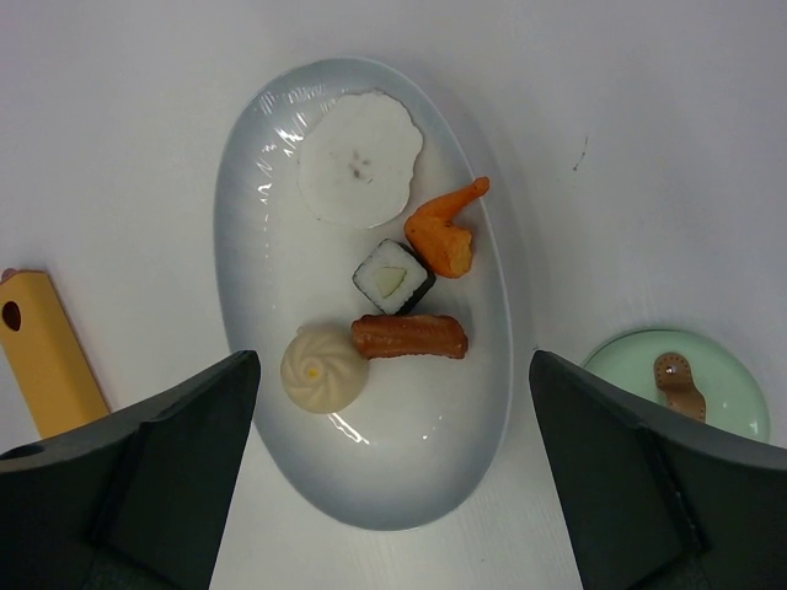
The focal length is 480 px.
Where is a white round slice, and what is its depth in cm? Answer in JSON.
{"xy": [359, 154], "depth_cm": 32.9}
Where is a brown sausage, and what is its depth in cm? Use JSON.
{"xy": [381, 337], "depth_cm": 31.4}
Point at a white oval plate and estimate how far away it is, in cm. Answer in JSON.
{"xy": [389, 464], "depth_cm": 33.3}
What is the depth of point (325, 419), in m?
0.347
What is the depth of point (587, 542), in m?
0.107
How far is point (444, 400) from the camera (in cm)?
32.7
